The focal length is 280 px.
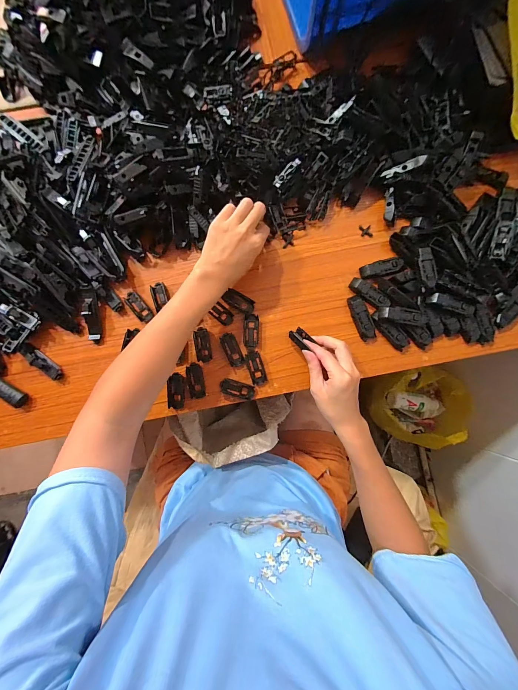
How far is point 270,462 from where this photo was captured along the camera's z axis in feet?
1.66

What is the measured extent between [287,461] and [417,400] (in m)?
0.48

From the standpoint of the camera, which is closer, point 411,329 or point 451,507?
point 411,329

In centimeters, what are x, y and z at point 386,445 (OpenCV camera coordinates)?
(45.4, 35.7, 101.4)

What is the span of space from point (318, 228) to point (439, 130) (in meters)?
0.21

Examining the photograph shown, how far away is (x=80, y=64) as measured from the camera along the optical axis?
395 millimetres

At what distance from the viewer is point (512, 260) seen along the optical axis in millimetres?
393

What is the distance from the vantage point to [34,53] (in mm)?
406

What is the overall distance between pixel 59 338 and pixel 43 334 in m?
0.03

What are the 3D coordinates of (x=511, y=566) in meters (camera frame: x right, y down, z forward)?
(0.637, 0.558, 0.717)

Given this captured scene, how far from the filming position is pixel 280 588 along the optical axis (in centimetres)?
25.5

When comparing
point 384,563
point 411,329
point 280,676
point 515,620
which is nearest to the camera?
point 280,676

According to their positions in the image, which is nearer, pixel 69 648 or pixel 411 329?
pixel 69 648

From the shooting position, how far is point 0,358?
40.8 centimetres

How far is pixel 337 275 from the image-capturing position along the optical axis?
427mm

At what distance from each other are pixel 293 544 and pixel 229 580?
7.1 cm

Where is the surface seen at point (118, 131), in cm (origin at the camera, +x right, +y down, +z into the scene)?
(-20.3, -30.9, 41.2)

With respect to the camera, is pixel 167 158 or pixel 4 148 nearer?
pixel 167 158

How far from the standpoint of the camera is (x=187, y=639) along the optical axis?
20.1 cm

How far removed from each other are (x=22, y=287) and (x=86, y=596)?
0.36 metres

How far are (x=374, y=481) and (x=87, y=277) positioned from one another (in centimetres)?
48.3

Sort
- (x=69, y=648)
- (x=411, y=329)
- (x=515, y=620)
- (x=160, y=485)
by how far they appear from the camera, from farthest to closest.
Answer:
(x=515, y=620), (x=160, y=485), (x=411, y=329), (x=69, y=648)

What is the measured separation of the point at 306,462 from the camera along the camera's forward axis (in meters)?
0.54
